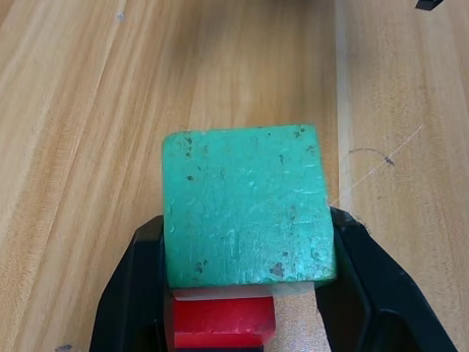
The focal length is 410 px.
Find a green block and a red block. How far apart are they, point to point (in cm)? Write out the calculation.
Green block: at (249, 233), depth ≈ 10.4 cm
Red block: at (229, 323), depth ≈ 13.8 cm
Gap across the image ≈ 3.3 cm
Depth gap = 13.8 - 10.4 = 3.4 cm
Distance = √(gap across the image² + depth gap²) = √(3.3² + 3.4²) = 4.7 cm
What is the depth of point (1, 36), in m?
0.261
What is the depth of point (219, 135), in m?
0.113
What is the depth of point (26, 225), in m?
0.204
